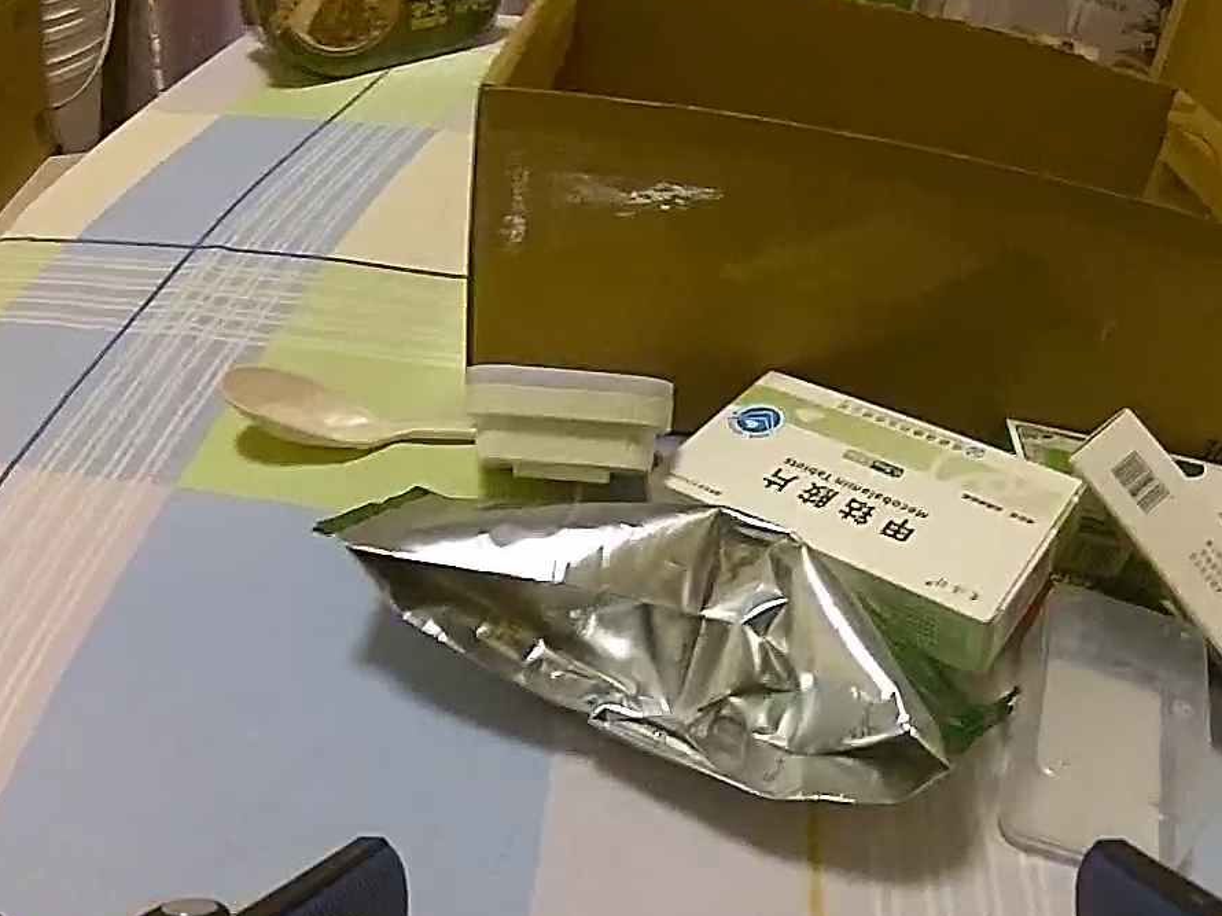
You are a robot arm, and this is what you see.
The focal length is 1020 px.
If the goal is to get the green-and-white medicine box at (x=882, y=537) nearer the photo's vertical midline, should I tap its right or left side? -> Right.
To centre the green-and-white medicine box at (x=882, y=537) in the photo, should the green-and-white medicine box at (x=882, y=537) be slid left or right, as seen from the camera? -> Left.
